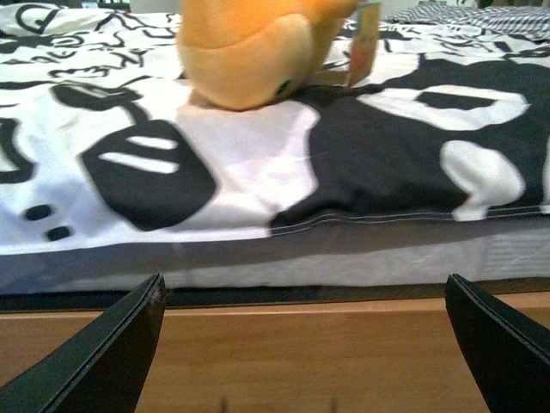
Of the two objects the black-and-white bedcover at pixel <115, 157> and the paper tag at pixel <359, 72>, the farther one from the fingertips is the paper tag.
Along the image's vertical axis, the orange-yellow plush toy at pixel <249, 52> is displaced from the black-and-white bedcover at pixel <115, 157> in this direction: up.
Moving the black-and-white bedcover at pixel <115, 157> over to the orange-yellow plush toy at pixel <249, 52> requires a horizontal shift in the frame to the right.
